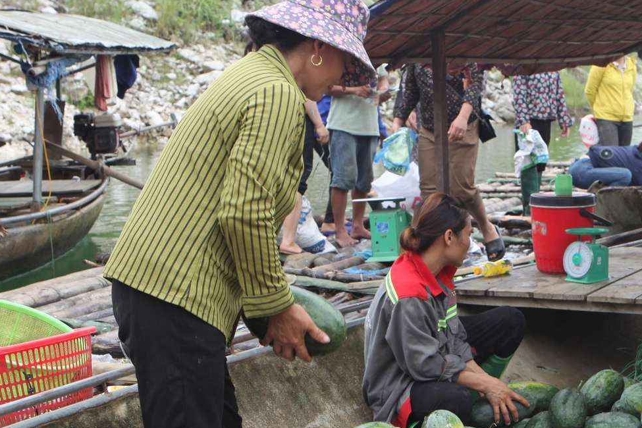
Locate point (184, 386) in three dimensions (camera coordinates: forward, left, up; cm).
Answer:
(249, 36, -46)

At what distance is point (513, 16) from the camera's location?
5679 mm

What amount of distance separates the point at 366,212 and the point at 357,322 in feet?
15.9

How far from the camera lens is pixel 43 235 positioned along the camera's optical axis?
29.1 feet

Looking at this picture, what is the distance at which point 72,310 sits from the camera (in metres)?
6.56

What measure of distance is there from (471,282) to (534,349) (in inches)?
20.9

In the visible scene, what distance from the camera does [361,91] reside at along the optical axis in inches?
293

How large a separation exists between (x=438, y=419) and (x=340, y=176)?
4.86 m

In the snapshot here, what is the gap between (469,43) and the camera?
19.8 ft

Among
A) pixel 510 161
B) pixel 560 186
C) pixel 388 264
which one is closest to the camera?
pixel 560 186

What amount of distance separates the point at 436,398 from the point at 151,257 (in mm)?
1582

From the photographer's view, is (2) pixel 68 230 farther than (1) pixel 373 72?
Yes

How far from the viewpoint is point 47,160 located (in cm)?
1123

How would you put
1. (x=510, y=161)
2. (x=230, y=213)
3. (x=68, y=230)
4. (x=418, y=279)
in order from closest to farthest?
(x=230, y=213)
(x=418, y=279)
(x=68, y=230)
(x=510, y=161)

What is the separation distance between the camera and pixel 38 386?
390 cm

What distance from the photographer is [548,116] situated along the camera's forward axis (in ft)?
30.4

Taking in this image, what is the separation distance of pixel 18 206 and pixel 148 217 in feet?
25.4

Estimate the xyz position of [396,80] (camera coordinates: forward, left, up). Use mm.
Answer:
(19644, -1629, 2861)

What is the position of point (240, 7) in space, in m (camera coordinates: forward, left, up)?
(24.16, 2.03, 5.29)

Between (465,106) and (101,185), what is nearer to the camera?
(465,106)

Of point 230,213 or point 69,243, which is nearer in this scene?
point 230,213

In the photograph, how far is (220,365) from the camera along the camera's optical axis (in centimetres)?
257

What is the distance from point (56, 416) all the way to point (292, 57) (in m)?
1.58
